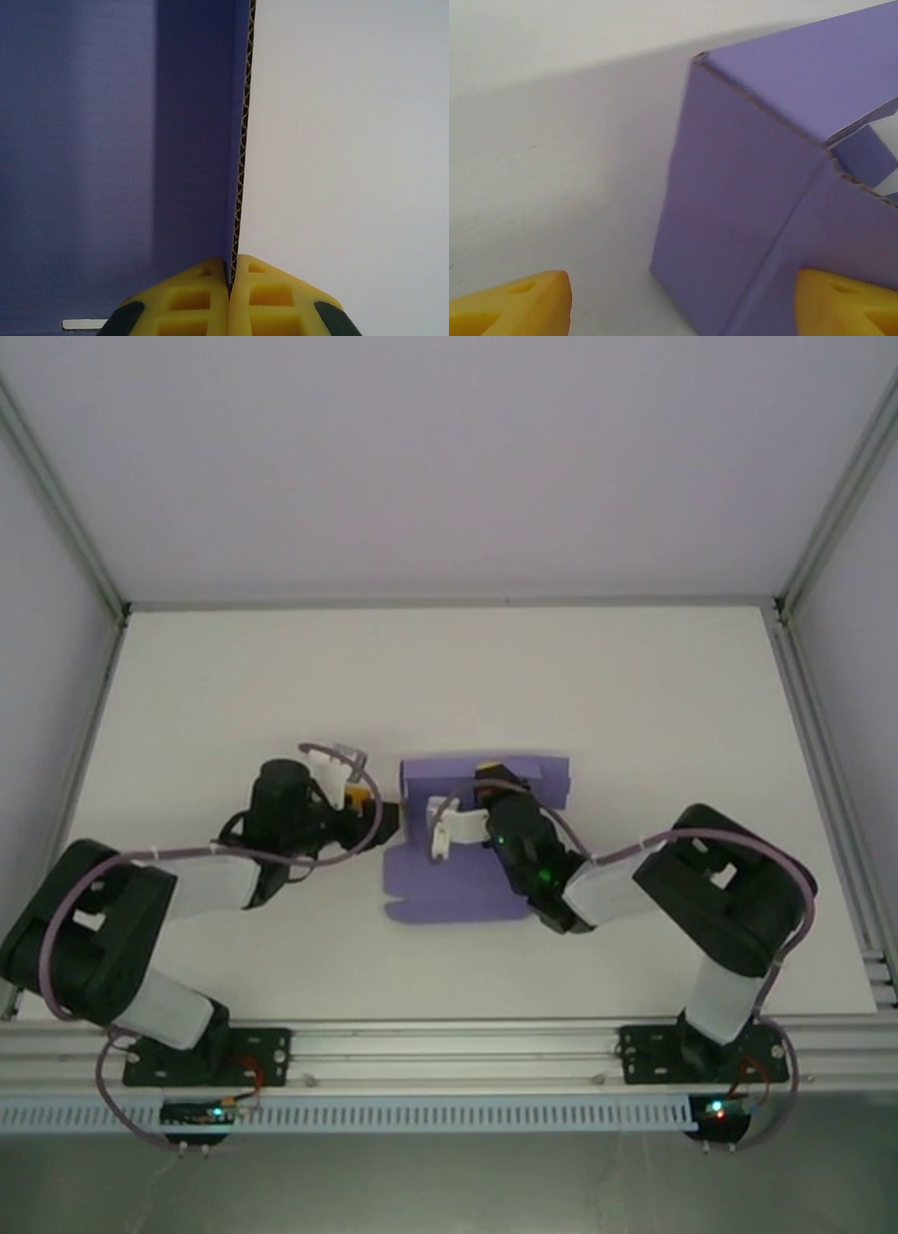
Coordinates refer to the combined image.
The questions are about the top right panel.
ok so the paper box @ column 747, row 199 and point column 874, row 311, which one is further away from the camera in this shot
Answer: paper box @ column 747, row 199
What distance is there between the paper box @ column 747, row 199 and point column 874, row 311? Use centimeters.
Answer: 3.7
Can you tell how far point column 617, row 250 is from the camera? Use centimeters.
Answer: 16.3
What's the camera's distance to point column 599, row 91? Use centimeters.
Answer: 19.9
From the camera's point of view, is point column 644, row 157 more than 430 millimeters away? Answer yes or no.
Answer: No.
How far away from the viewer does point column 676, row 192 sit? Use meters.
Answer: 0.117
